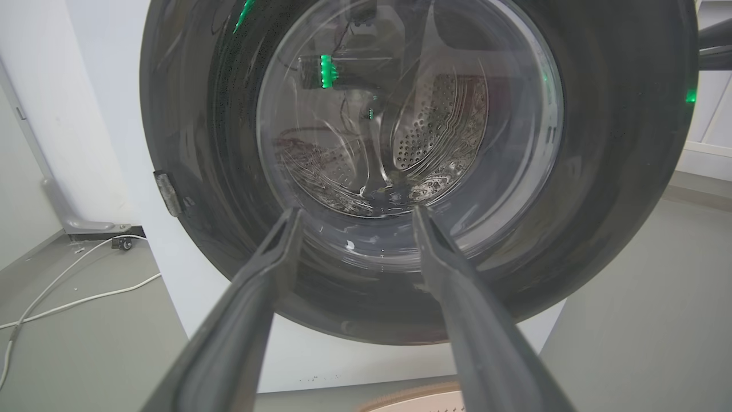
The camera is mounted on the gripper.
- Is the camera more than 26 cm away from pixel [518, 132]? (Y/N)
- Y
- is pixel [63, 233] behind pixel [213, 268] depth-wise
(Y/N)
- Y
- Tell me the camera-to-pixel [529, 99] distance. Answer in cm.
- 30.7 cm
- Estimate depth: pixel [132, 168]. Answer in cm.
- 29.4 cm
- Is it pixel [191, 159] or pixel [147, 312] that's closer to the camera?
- pixel [191, 159]
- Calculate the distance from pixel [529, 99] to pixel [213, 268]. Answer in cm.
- 43.3 cm
